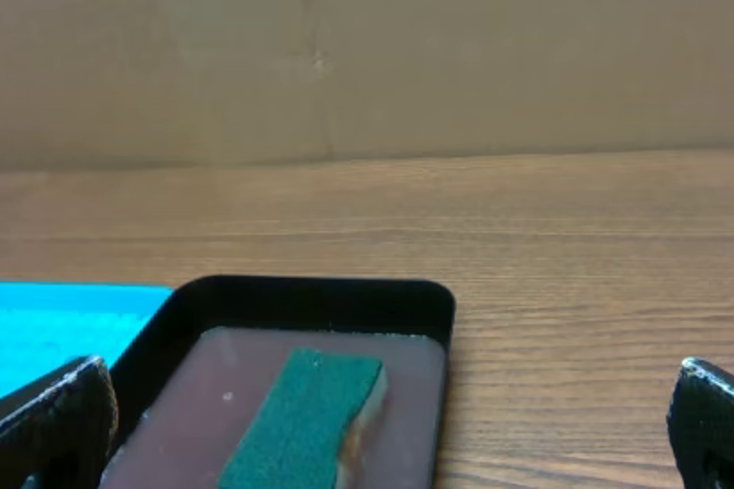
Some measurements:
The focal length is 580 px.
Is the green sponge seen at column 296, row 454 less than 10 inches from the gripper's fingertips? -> yes
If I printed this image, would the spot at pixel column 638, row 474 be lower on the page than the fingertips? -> yes
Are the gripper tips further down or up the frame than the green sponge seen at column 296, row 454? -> up
